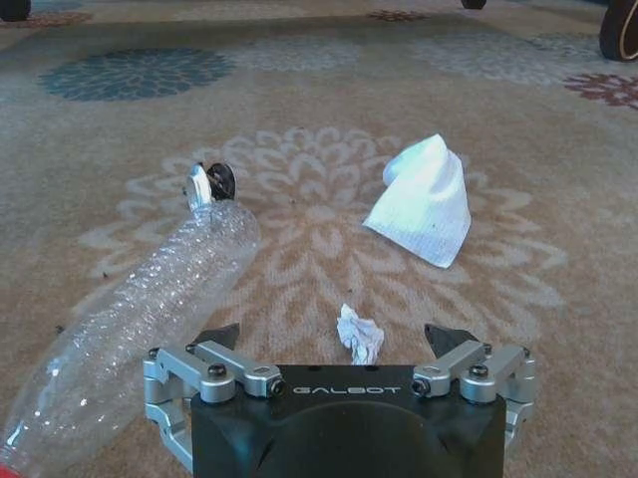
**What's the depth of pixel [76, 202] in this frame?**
42.2 cm

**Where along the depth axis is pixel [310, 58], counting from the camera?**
87.0 cm

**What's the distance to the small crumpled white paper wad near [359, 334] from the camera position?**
27.0 cm

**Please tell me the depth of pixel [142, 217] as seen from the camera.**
40.0 cm

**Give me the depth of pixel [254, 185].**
44.8 cm

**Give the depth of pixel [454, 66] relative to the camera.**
82.8 cm

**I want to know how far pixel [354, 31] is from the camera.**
109.6 cm

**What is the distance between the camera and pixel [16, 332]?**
28.8 cm

